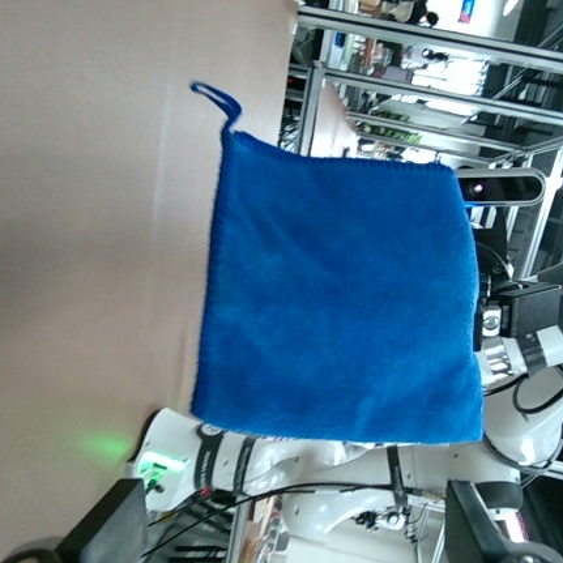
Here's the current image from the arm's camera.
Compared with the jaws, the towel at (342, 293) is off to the right.
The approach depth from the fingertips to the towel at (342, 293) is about 3.1 inches.
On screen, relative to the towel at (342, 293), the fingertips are lower.
